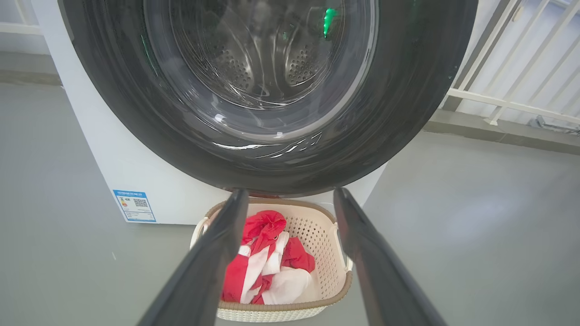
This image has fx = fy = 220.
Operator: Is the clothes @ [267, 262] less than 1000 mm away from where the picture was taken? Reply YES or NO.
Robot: YES.
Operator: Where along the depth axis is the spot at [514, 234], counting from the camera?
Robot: Looks like 815 mm.
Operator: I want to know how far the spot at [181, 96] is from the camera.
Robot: Roughly 364 mm from the viewpoint.
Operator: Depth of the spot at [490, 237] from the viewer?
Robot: That's 782 mm.
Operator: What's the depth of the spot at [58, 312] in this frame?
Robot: It's roughly 407 mm from the lens.
